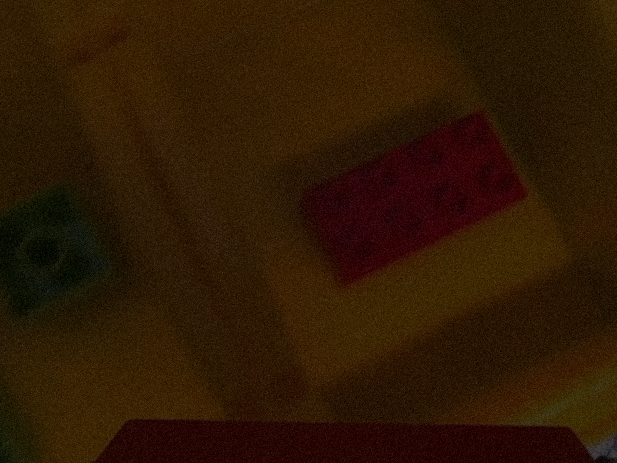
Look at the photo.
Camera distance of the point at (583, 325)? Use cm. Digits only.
22.9
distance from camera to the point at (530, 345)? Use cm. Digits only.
22.7
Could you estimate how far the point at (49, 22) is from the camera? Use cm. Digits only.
16.2
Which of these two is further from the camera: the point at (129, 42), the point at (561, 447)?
point at (129, 42)
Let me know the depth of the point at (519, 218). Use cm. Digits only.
23.5
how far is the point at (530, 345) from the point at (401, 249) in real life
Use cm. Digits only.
5.7
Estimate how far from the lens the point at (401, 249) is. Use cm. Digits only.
21.2
